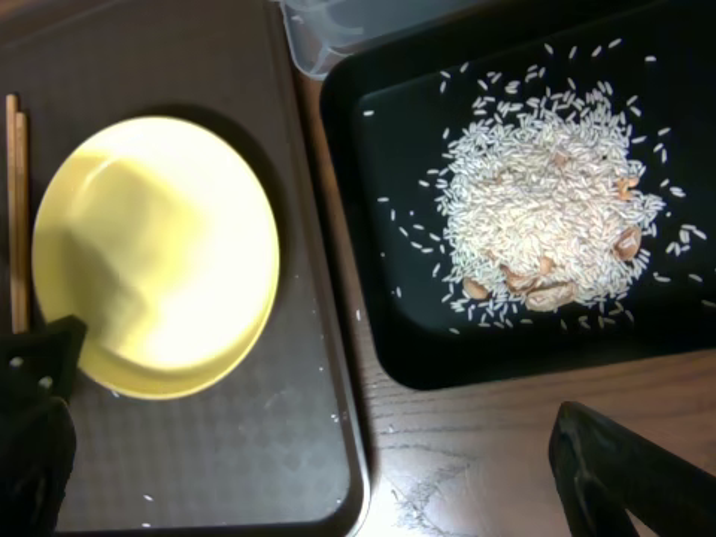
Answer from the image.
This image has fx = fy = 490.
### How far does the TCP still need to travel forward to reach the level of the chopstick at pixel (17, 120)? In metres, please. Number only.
0.307

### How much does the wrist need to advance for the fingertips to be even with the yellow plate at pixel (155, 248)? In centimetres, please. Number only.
24.5

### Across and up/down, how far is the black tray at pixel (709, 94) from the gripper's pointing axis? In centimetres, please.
20.8 to the right, then 4.9 up

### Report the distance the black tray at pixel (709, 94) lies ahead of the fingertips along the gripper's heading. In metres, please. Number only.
0.193

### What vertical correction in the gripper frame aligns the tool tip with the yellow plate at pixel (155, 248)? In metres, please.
0.060 down

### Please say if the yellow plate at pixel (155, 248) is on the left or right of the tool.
left

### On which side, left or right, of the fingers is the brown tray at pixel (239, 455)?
left

